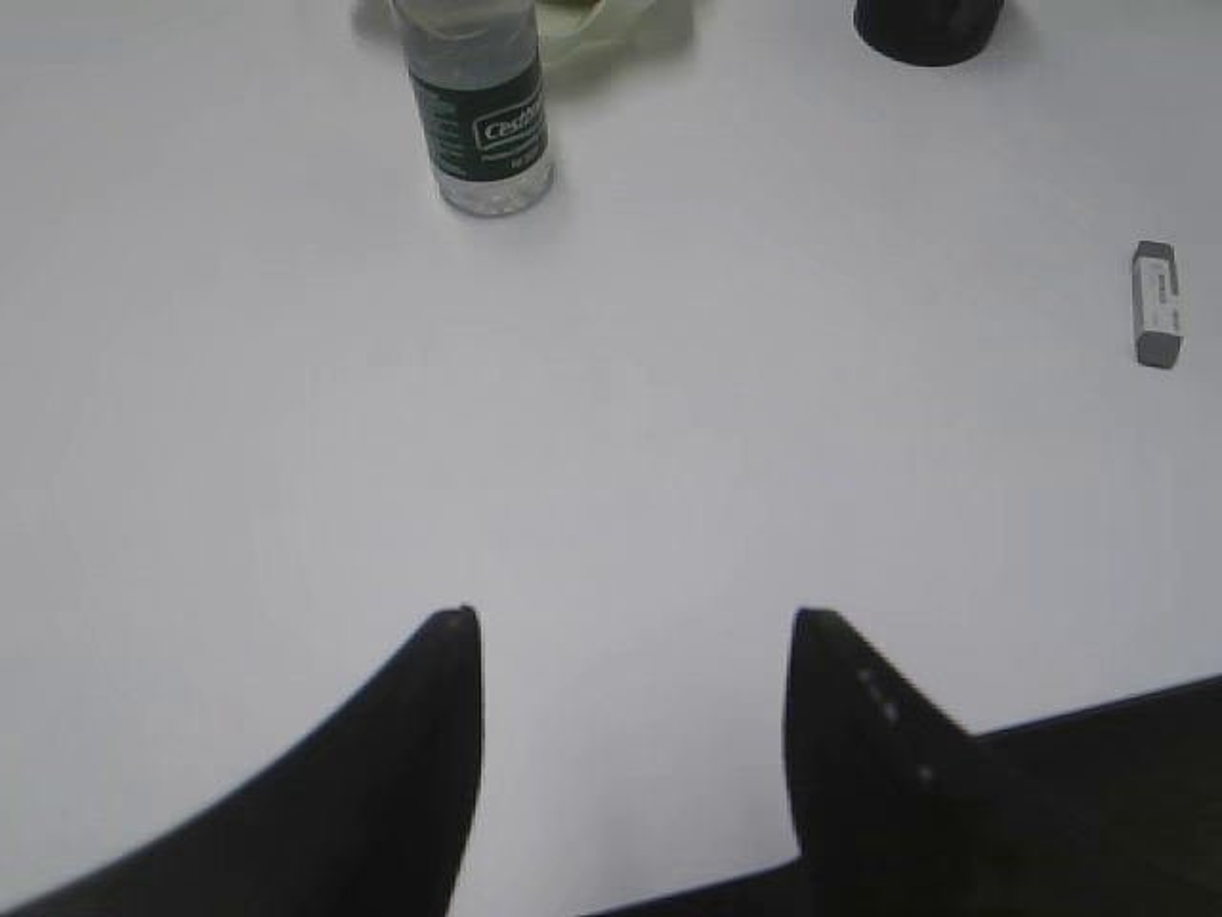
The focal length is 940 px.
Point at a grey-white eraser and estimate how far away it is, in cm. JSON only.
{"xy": [1156, 276], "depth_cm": 42.7}
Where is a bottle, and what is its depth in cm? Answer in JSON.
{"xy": [468, 48], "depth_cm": 38.7}
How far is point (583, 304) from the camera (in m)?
0.43
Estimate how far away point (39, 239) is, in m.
0.46
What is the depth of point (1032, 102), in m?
0.51
